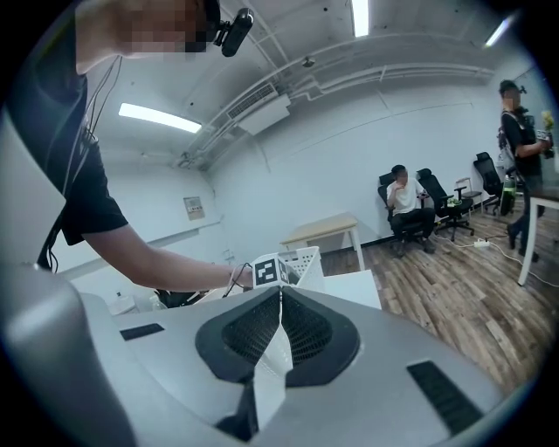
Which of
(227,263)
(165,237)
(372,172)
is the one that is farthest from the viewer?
(227,263)

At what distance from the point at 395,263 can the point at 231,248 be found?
362.7 centimetres

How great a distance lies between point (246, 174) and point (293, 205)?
4.385ft

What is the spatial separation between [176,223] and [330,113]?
12.404 feet

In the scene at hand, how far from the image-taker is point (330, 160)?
219.9 cm

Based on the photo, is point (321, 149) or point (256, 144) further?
point (256, 144)

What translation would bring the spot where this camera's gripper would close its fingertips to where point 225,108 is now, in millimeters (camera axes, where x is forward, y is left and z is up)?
(1509, 859, 1866)

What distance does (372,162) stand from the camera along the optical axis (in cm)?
191.4

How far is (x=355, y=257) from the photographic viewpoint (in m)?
2.066

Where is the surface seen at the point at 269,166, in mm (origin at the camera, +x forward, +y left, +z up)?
(2670, 234, 1204)

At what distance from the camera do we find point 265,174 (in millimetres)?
2733

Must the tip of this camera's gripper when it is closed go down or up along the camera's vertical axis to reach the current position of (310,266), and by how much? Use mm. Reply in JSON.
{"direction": "down", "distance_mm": 55}

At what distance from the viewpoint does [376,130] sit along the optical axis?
1.747 m

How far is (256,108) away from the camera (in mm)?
1807

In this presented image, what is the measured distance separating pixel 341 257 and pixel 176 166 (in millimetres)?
4125

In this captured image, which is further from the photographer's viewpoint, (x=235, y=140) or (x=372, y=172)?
(x=235, y=140)

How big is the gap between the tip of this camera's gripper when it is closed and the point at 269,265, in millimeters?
198

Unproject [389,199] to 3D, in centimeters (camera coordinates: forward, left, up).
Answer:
(146.6, -147.1, 31.7)

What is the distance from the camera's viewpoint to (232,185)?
3108mm

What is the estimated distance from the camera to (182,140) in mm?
2169

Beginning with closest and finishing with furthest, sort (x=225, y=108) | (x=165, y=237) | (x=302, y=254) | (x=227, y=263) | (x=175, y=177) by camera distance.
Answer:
(x=302, y=254) < (x=225, y=108) < (x=165, y=237) < (x=175, y=177) < (x=227, y=263)

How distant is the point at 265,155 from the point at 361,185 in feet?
6.515

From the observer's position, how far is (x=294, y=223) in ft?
8.915

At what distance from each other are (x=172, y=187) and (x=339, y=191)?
3494 mm

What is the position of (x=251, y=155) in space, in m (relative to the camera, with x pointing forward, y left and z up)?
(2.764, 0.644, 1.519)

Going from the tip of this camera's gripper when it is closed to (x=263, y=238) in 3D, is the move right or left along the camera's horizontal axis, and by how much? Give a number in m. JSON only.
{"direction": "left", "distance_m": 0.397}
